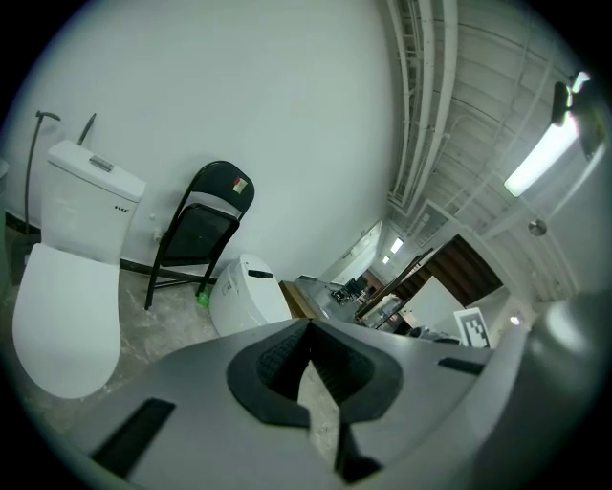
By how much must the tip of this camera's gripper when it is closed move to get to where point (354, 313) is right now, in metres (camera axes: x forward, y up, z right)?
(3.858, -1.942, 1.380)

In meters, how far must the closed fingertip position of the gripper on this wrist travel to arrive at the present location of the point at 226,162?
0.786

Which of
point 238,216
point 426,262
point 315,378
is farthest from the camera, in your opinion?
point 426,262

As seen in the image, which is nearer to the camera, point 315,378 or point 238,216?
point 238,216

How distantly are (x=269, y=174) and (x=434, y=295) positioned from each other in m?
3.017

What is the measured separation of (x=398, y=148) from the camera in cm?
162.5

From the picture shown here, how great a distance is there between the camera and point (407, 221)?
289.1 cm

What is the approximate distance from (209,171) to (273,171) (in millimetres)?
472

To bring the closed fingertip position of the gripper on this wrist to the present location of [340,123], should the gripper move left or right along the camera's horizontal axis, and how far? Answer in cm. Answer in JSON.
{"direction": "right", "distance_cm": 25.4}

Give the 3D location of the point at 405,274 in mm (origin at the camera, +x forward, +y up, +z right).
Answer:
(3474, -756, 2689)

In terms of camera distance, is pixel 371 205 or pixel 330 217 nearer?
pixel 330 217

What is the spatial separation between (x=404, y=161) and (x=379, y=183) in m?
0.514

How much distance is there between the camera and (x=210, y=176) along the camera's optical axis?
1.858 feet

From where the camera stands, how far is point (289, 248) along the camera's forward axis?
1.717 m

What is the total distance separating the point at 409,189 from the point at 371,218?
100.7 cm

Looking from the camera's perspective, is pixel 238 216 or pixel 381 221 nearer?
pixel 238 216

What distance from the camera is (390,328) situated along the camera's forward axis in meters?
2.411

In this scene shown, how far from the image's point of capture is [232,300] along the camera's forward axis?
89.3 cm

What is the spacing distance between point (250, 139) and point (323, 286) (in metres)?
3.532

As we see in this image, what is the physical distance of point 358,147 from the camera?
47.92 inches

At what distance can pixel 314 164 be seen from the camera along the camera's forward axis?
42.57 inches

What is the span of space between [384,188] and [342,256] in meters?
1.733

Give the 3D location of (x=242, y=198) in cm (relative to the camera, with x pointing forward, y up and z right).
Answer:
(84.8, 30.7, -41.6)

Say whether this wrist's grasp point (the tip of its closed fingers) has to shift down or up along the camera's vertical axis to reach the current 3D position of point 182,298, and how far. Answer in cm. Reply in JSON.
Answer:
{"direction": "down", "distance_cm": 35.2}

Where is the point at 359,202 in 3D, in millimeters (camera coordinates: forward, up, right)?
(2016, 655, 760)

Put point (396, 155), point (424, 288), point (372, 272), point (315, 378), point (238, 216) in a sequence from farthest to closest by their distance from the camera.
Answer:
point (372, 272) > point (424, 288) > point (396, 155) > point (315, 378) > point (238, 216)

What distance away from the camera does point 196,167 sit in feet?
1.960
